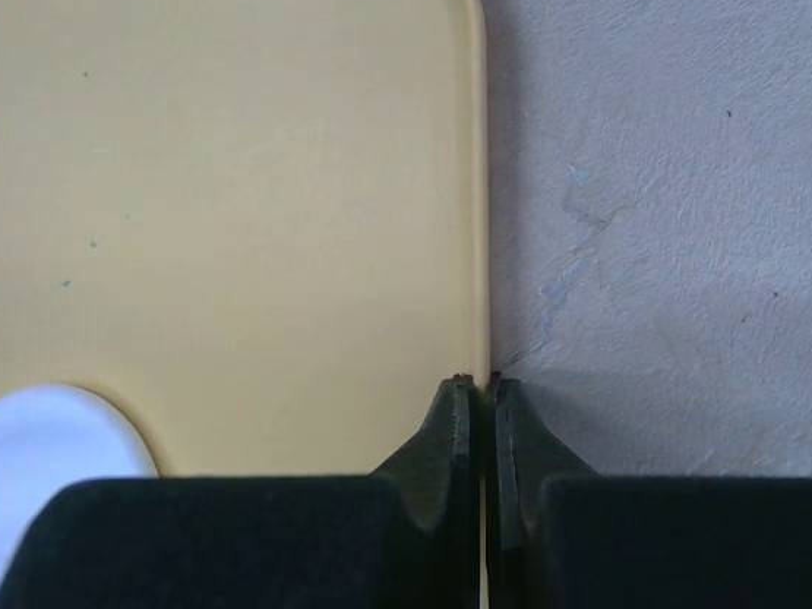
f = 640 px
- left or right from the gripper to the yellow tray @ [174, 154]: left
- the yellow tray along-axis offset from the jaw tips (centimeters): 4.9
